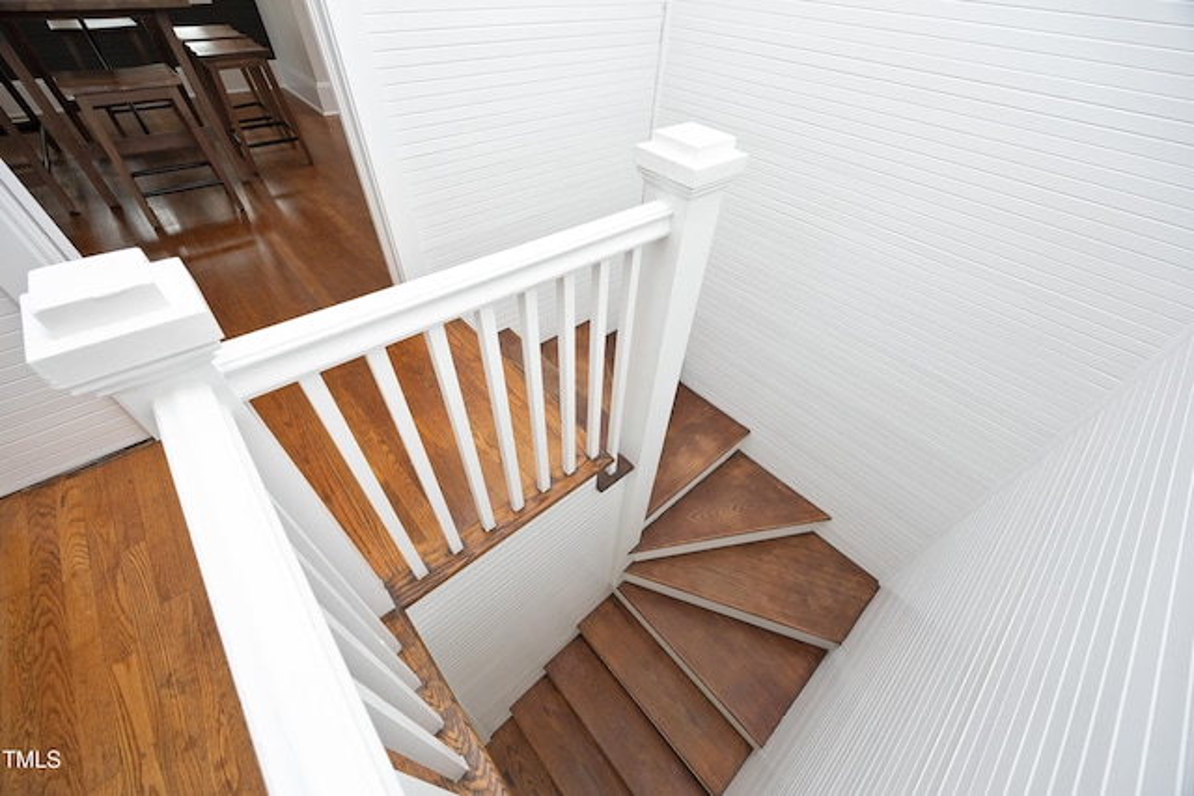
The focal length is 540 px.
the white newel post near (670, 295) width, estimated - 11.3 centimeters
gripper opening for the white handrail near (426, 302) - 6.7 centimeters
